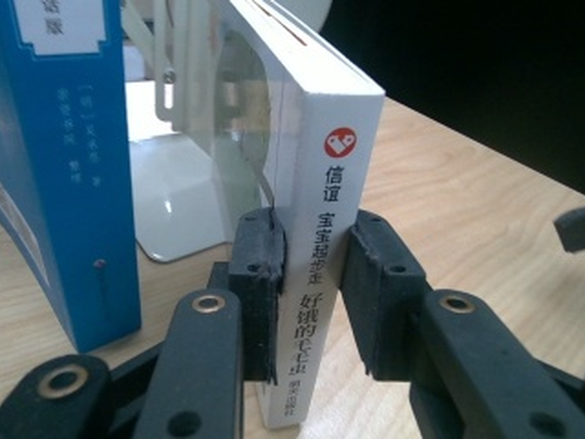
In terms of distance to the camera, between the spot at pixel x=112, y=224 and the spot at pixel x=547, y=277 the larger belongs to the spot at pixel x=547, y=277.
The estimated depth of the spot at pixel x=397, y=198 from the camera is 31.0 centimetres.
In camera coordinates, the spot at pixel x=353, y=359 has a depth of 18.5 centimetres.
